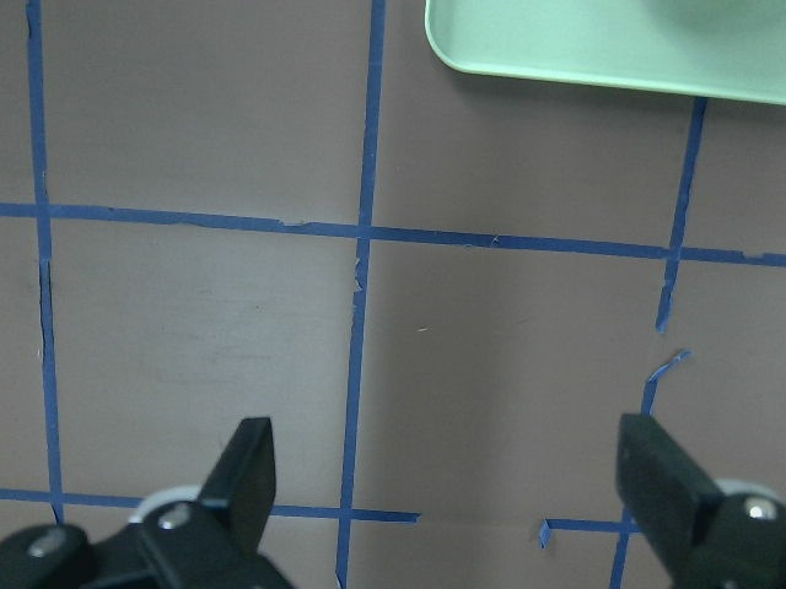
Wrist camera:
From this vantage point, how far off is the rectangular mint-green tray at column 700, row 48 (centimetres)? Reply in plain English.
The estimated depth of the rectangular mint-green tray from the camera is 40.7 cm.
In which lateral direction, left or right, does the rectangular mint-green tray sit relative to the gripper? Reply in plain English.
The side of the gripper that the rectangular mint-green tray is on is the right.
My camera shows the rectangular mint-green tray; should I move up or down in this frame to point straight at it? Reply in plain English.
To aim directly at the rectangular mint-green tray, the end effector must shift, in its own camera frame, up.
